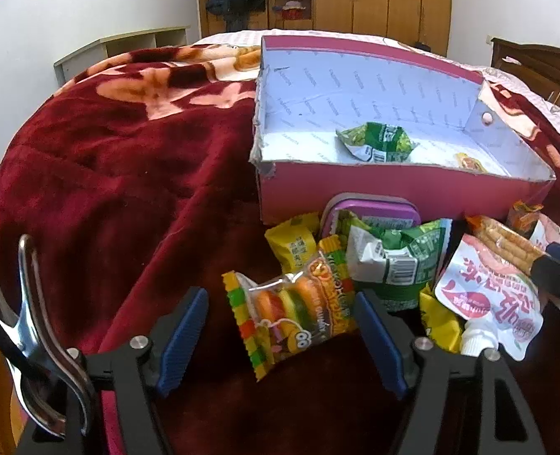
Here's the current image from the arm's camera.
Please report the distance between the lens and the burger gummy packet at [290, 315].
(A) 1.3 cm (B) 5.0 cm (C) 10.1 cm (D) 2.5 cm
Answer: C
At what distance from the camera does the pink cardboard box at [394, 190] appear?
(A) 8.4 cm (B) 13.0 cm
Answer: B
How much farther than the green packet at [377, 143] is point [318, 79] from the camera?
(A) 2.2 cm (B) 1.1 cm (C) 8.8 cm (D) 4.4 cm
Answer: D
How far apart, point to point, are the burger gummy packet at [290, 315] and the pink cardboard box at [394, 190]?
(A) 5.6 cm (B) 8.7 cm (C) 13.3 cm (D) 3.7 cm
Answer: B
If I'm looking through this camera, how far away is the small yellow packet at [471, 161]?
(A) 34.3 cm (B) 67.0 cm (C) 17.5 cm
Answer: C
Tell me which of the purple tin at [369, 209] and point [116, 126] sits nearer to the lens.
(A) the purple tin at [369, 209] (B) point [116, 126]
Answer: A
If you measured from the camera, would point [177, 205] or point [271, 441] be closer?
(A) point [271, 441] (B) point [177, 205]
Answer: A
